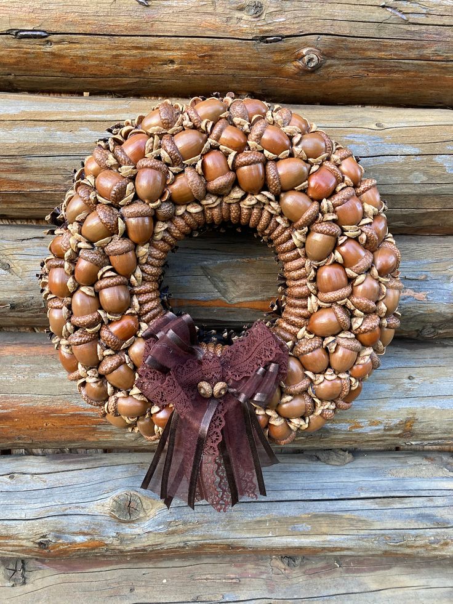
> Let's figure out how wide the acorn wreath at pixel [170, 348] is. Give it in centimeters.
roughly 26.0 cm
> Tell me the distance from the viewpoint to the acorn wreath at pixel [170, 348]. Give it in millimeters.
The acorn wreath at pixel [170, 348] sits about 361 mm away.
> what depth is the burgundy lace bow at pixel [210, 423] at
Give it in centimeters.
Estimated at 36.2 cm.
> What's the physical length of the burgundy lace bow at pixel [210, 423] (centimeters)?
It measures roughly 14.0 cm.
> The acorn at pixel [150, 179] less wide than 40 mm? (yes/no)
yes
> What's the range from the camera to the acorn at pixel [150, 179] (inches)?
Roughly 14.3 in from the viewpoint.
